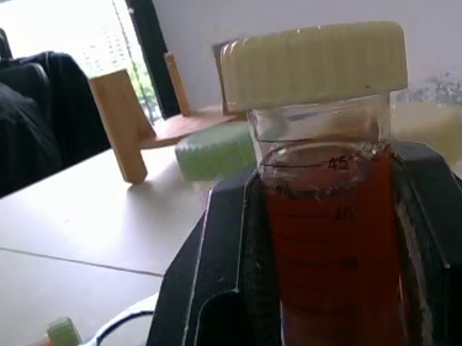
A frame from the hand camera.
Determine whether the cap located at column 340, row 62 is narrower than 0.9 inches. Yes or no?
yes
